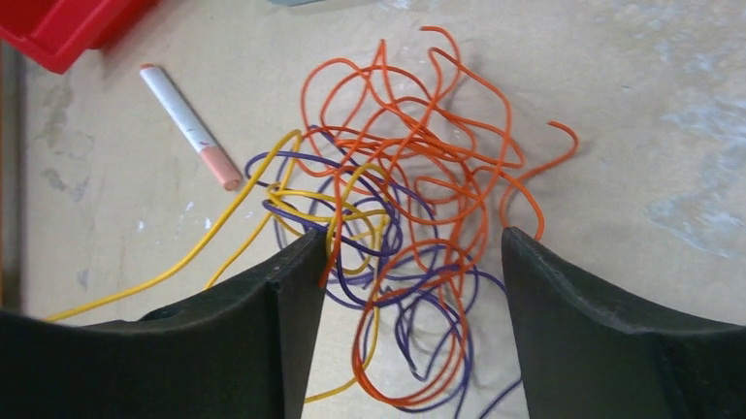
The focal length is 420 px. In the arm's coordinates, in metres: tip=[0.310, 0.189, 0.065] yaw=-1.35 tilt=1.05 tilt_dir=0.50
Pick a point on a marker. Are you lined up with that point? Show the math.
Marker: pixel (207, 147)
Going straight down, the gripper lands at: (466, 235)
Gap right in the picture ≈ -0.166 m
Gap up in the picture ≈ 0.054 m
Picture right, in the arm's axes = (cos(yaw), sin(yaw)) = (cos(-1.35), sin(-1.35)) = (0.219, -0.976)
Picture up, in the arm's axes = (-sin(yaw), cos(yaw)) = (0.976, 0.219)
Move = gap right × picture right + gap up × picture up = -0.166 × (0.219, -0.976) + 0.054 × (0.976, 0.219) = (0.016, 0.174) m
New position = tip + move = (0.310, 0.189) + (0.016, 0.174) = (0.326, 0.363) m
Length of the move = √(0.016² + 0.174²) = 0.175 m
Lined up (within 0.02 m)? 0.175 ≥ 0.02, so no
